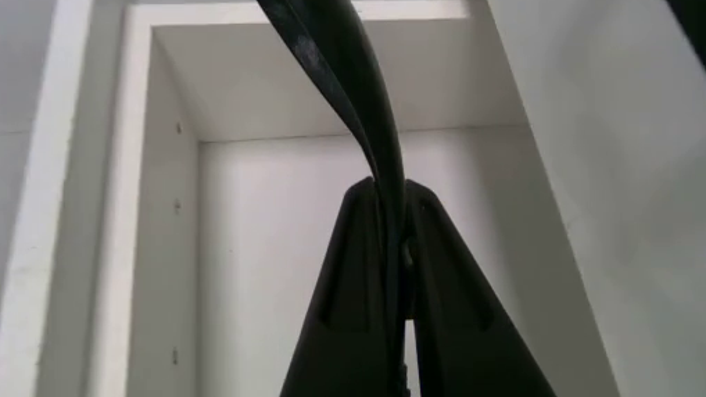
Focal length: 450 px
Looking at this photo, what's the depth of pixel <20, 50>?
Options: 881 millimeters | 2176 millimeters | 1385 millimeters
881 millimeters
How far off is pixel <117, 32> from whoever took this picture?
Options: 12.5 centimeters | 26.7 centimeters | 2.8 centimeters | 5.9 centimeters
26.7 centimeters
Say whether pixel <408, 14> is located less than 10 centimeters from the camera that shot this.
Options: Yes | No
No
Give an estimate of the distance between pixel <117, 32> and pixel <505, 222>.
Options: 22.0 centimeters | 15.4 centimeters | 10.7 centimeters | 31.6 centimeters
31.6 centimeters
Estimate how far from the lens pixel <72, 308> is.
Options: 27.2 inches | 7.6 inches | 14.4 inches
7.6 inches
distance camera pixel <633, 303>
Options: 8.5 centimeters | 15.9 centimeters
15.9 centimeters
